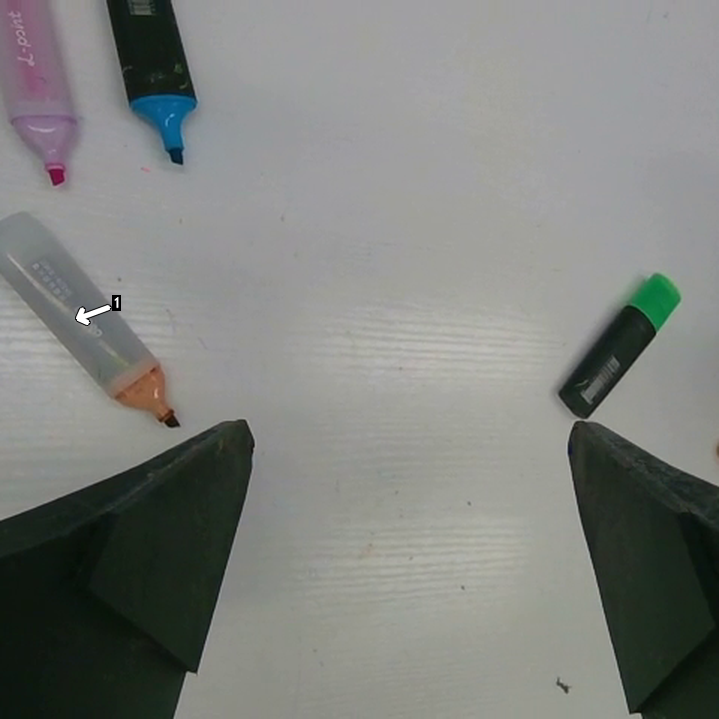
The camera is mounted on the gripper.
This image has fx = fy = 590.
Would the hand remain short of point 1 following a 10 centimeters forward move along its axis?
No.
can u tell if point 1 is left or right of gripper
left
